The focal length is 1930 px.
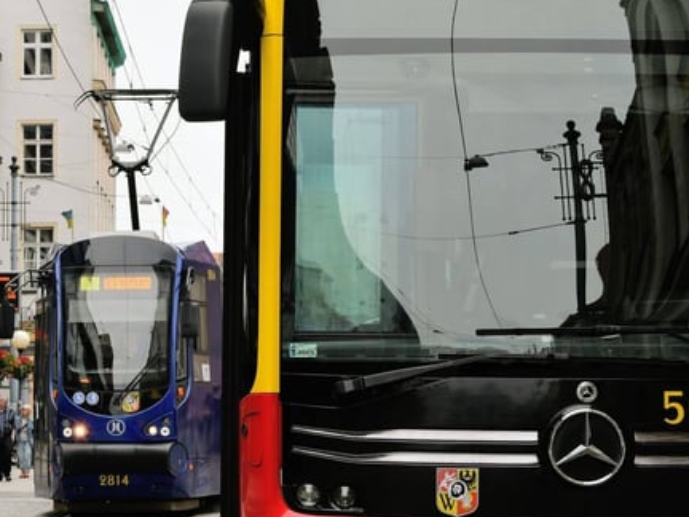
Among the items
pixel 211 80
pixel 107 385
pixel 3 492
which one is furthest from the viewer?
pixel 3 492

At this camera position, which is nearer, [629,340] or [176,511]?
[629,340]

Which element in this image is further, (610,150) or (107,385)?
(107,385)

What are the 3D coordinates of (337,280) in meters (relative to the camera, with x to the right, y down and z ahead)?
(-0.03, 0.08, 7.56)

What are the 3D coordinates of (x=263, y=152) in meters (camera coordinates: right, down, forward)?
(-0.32, -0.42, 7.67)

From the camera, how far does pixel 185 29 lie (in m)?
7.19

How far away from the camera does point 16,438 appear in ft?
142

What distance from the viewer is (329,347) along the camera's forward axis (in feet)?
24.7

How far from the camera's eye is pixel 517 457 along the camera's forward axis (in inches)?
290

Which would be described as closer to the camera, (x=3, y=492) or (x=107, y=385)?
(x=107, y=385)

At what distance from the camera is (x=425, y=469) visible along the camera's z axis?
24.1 ft

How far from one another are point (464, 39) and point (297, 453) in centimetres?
178

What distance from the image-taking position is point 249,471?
7.66 meters

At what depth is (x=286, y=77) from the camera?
304 inches

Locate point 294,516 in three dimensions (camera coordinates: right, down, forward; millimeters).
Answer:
(-195, 998, 7478)

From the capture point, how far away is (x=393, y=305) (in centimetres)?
746

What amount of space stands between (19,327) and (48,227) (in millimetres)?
22720

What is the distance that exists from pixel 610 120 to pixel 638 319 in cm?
80

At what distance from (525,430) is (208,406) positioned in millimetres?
15397

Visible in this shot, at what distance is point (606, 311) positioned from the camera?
7445 millimetres

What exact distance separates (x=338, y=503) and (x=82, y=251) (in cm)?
1494

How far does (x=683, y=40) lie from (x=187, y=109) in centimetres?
204

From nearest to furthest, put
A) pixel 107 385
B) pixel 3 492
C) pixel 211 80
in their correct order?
1. pixel 211 80
2. pixel 107 385
3. pixel 3 492
